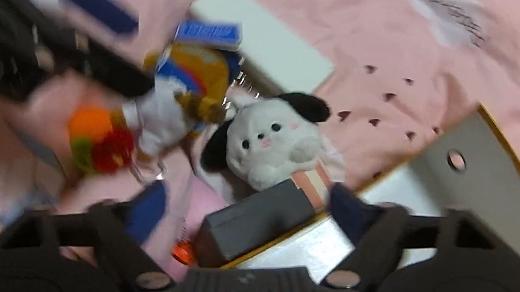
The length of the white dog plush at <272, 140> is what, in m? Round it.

close to 0.11 m

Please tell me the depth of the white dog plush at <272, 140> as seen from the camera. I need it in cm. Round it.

About 23 cm.

